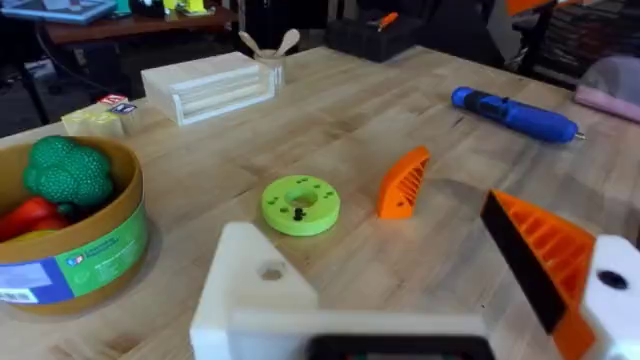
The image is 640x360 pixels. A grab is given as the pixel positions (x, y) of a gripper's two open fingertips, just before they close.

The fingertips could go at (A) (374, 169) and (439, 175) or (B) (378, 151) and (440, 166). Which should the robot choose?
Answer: A

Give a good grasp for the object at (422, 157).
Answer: [[374, 168], [440, 182]]

